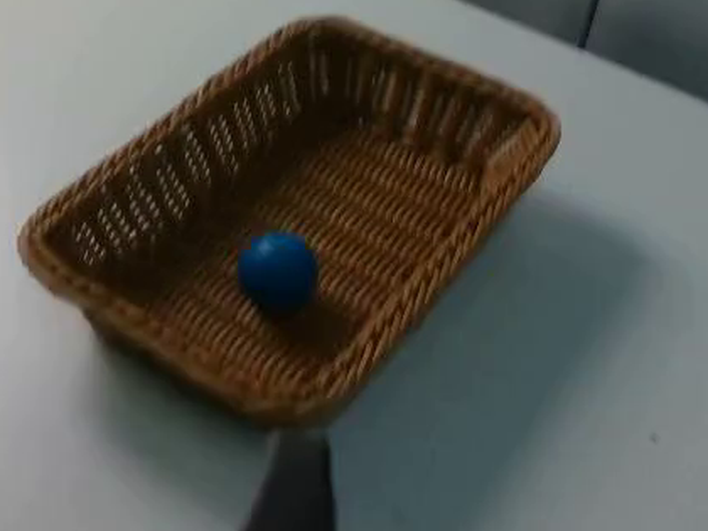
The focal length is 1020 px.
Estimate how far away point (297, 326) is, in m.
0.55
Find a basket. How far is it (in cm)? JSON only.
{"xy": [160, 127], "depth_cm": 58.9}
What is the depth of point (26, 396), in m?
0.52
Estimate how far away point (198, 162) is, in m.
0.61
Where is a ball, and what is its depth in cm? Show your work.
Location: (277, 267)
Edges: (277, 231), (277, 319)
Apparent span = 319 - 231 = 88 px
Real span ≈ 4.7 cm
Distance from the camera = focal length · real span / apparent span = 1020 · 4.7 / 88 = 54.5 cm
